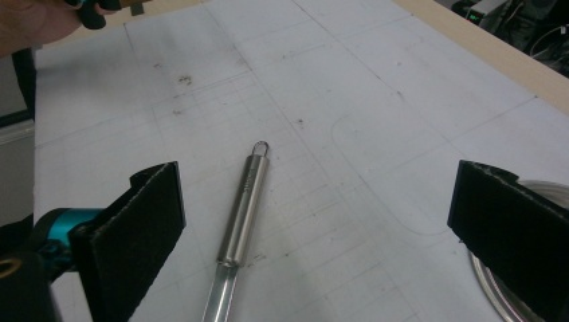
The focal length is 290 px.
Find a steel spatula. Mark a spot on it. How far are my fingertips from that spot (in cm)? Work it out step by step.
Where the fingertips would meet: pixel (307, 177), depth ≈ 11.2 cm
Steel spatula: pixel (243, 216), depth ≈ 23.3 cm
Forward = object depth − fingertip depth = 23.3 − 11.2 = 12.1 cm
Right of the fingertips ≈ -4.1 cm
Down from the fingertips ≈ 3.8 cm
Distance = √(forward² + right² + down²) = √(12.1² + (-4.1)² + 3.8²) = 13.3 cm
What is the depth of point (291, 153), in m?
0.284
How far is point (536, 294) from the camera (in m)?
0.065
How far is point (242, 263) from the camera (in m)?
0.213
